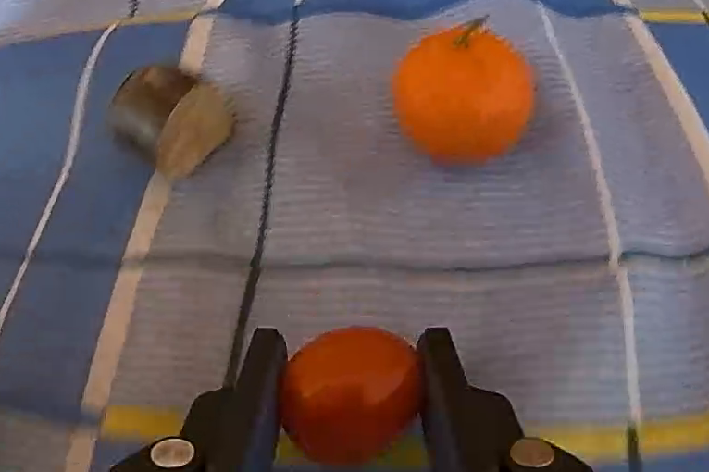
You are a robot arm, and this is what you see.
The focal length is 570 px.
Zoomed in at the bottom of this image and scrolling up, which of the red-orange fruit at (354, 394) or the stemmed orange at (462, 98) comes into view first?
The red-orange fruit
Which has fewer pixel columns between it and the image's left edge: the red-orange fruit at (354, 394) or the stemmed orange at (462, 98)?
The red-orange fruit
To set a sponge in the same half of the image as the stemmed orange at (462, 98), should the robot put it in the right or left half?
Right
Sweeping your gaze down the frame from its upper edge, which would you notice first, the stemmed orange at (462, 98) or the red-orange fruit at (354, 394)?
The stemmed orange
